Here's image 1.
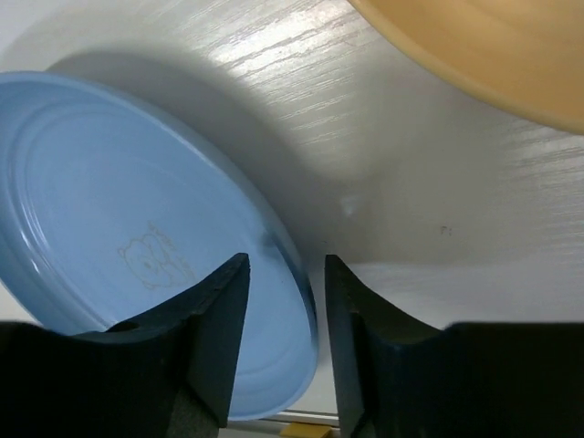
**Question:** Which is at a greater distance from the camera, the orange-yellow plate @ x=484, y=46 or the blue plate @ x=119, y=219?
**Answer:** The blue plate

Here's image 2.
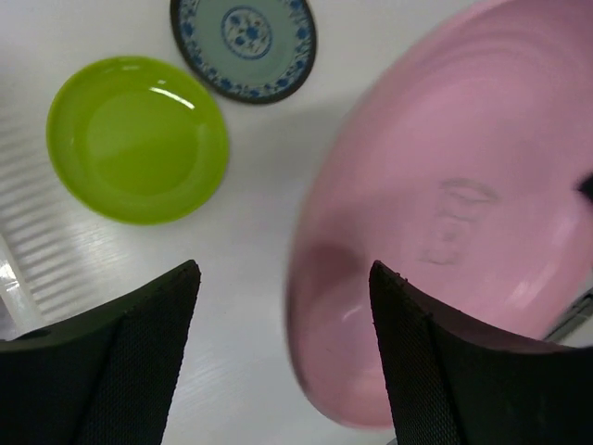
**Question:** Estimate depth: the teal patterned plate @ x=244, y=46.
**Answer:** 0.372 meters

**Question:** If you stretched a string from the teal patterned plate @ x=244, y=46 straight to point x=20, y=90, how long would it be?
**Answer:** 0.203 meters

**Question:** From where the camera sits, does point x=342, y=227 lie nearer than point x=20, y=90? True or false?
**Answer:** True

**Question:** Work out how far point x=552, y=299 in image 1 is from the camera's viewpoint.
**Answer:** 0.127 meters

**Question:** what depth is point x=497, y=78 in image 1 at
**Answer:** 0.080 meters

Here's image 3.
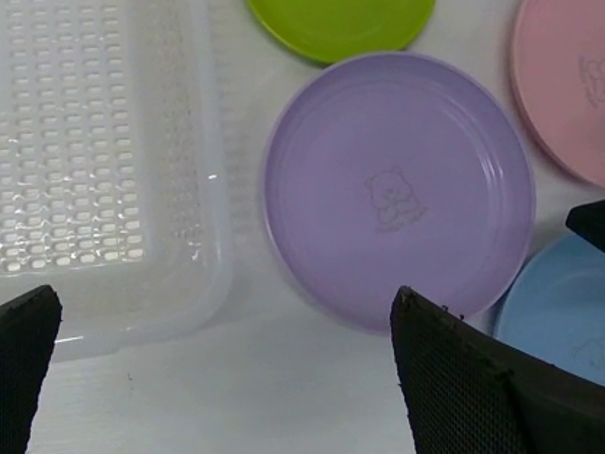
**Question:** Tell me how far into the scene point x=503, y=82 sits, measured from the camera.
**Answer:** 0.459 meters

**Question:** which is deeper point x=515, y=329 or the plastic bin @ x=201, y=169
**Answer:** Point x=515, y=329

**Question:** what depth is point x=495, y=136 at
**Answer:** 0.444 meters

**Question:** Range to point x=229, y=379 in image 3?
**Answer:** 0.379 meters

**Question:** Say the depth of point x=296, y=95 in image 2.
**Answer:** 0.398 meters

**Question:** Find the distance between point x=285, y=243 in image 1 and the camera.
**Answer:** 0.126 meters

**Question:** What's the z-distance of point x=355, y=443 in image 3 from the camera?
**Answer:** 0.395 meters

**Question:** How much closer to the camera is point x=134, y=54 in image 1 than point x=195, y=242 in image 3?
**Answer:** 0.171 meters

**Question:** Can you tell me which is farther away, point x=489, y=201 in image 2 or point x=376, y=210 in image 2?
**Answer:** Point x=489, y=201 in image 2

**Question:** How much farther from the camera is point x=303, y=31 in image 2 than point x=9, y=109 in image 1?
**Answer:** 0.244 meters

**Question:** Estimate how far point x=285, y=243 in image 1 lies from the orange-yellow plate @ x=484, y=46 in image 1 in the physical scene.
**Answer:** 0.081 meters

